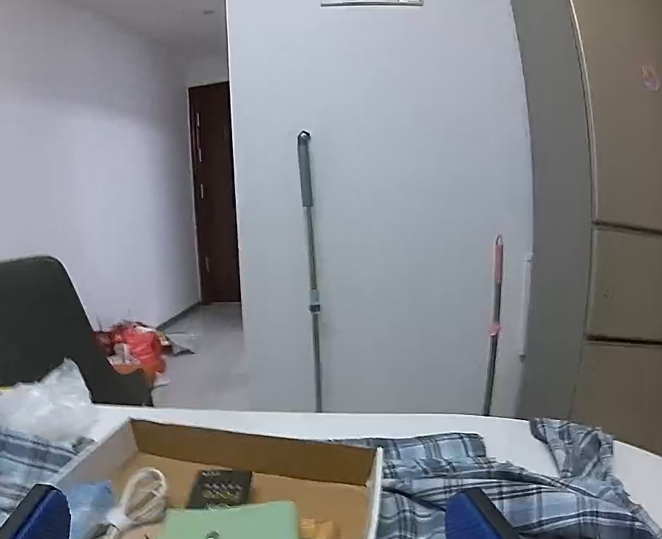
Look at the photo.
Tell me the distance between the camera and pixel (359, 227). Answer in cm. 140
What's the range from the camera to pixel (523, 307) (cm)? 137
How far is pixel (523, 307) to pixel (71, 225) (cm)? 235
